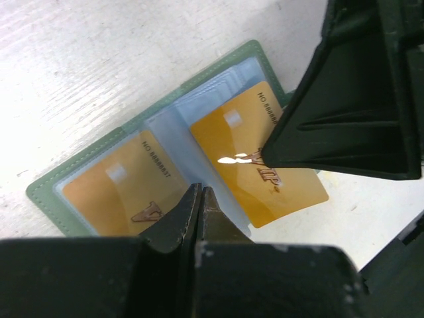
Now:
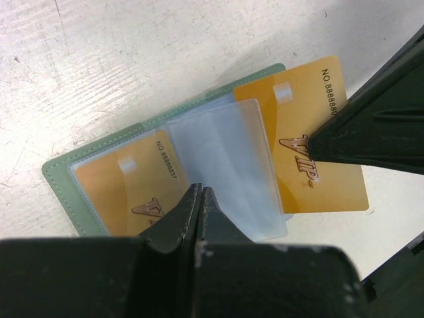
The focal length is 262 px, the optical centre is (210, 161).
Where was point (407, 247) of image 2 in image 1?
[397, 238]
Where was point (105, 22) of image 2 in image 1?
[35, 44]
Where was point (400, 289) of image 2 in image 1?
[394, 281]
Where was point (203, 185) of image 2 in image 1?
moved
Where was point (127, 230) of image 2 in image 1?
hidden
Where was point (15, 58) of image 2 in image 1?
out of view
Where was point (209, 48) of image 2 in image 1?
[153, 58]
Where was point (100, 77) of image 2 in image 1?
[38, 103]
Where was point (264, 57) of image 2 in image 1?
[215, 60]
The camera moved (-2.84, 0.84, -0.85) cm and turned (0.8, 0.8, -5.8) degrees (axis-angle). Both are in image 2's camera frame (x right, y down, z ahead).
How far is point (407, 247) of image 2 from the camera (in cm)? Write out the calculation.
Same point in image 1: (397, 238)
Lens distortion: small
Corrected for the turn = (397, 238) rotated by (-0.8, -0.8, 5.8) degrees = (384, 259)
Disparity in x = 384 - 407 = -23 px
Pixels from centre = 384 - 210 = 174 px
Depth = (focal length * move right - pixels from centre * move ahead) / disparity = (262 * (-2.84) - 174 * (-0.85)) / (-23) = (-744.08 - (-147.9)) / (-23) = -596.18 / (-23) = 25.9 cm
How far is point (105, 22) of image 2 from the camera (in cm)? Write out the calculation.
Same point in image 1: (35, 44)
Lens distortion: small
Corrected for the turn = (35, 44) rotated by (-0.8, -0.8, 5.8) degrees = (43, 30)
Disparity in x = 43 - 105 = -62 px
Pixels from centre = 43 - 210 = -167 px
Depth = (focal length * move right - pixels from centre * move ahead) / disparity = (262 * (-2.84) - (-167) * (-0.85)) / (-62) = (-744.08 - 141.95) / (-62) = -886.03 / (-62) = 14.3 cm
